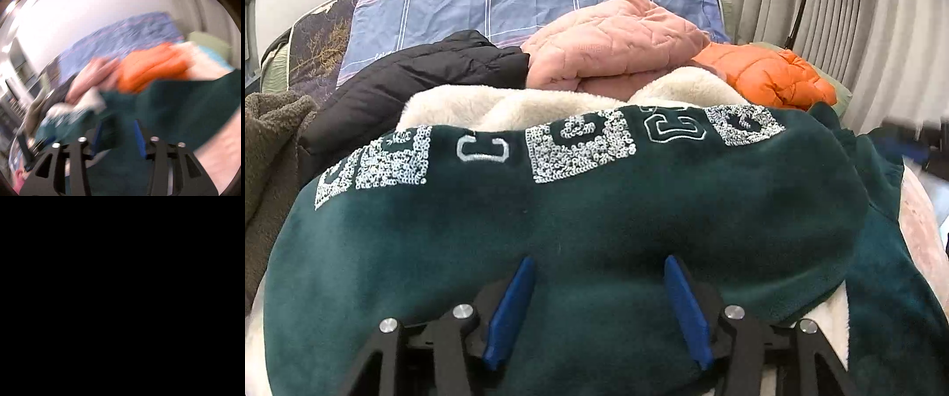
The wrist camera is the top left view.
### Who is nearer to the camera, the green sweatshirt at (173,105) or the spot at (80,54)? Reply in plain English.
Of the green sweatshirt at (173,105) and the spot at (80,54), the camera is closer to the green sweatshirt at (173,105).

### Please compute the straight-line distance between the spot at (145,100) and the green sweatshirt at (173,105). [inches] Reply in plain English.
The segment joining the spot at (145,100) and the green sweatshirt at (173,105) has a length of 2.4 in.

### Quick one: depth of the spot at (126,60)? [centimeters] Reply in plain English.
The range from the camera to the spot at (126,60) is 38.8 cm.

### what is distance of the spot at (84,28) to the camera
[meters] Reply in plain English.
In this image, the depth of the spot at (84,28) is roughly 0.875 m.

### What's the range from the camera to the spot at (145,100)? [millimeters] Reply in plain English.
In camera coordinates, the spot at (145,100) has a depth of 191 mm.

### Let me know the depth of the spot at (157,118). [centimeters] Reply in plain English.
The spot at (157,118) sits 15.9 cm from the camera.

